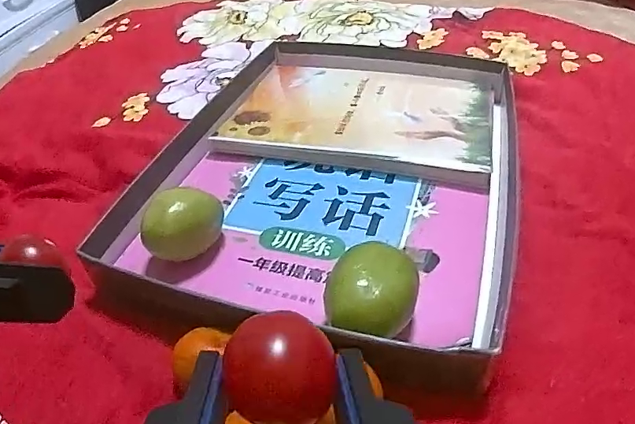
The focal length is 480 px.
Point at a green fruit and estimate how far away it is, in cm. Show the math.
Location: (373, 284)
Endpoints: (328, 278), (416, 297)
Apparent size = sqrt((416 - 328)**2 + (297 - 278)**2) = 90 px
Real size ~ 4.1 cm
Distance = focal length * real size / apparent size = 480 * 4.1 / 90 = 21.9 cm
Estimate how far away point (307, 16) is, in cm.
54.2
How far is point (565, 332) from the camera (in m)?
0.21
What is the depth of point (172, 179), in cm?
33.7
